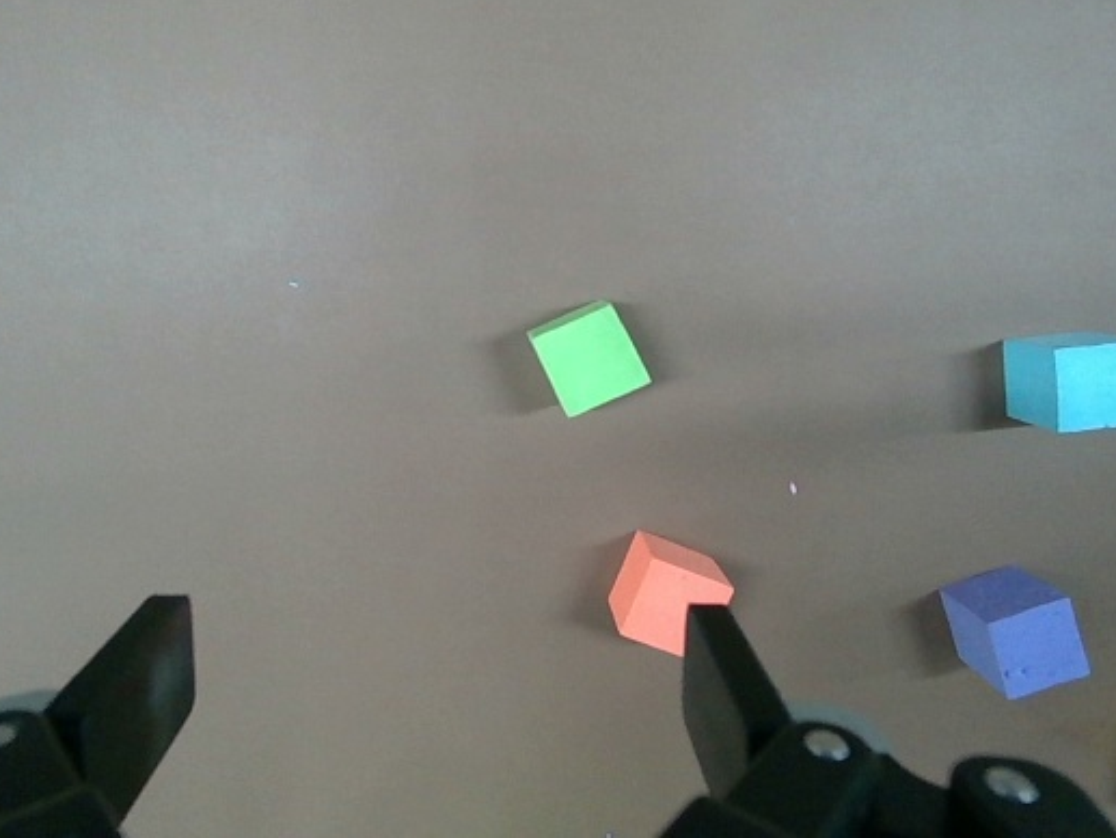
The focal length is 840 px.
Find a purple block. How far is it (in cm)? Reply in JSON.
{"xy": [1015, 631], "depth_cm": 58.0}
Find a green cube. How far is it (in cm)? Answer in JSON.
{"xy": [588, 357], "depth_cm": 56.0}
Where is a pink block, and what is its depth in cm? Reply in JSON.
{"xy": [665, 577], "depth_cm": 57.8}
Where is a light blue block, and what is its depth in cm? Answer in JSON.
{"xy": [1069, 383], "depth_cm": 56.2}
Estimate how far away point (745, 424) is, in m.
0.625
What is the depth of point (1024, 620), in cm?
58.0
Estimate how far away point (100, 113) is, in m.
0.596
